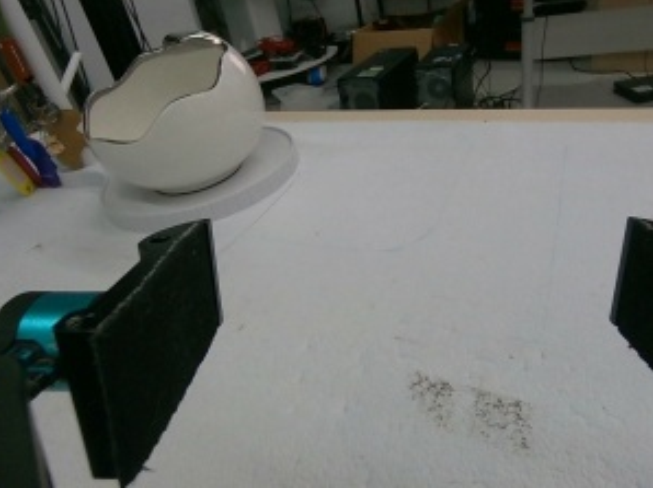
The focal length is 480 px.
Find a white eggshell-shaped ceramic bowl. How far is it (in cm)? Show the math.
Pixel: (174, 121)
Edges: (99, 158), (255, 80)
Span in pixels = sqrt((255 - 99)^2 + (158 - 80)^2) = 174 px
Physical span: about 12.5 cm
Depth = focal length * physical span / span in pixels = 480 * 12.5 / 174 = 34.5 cm
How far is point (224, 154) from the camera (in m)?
0.35
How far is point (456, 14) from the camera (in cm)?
257.0
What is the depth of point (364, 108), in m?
1.69
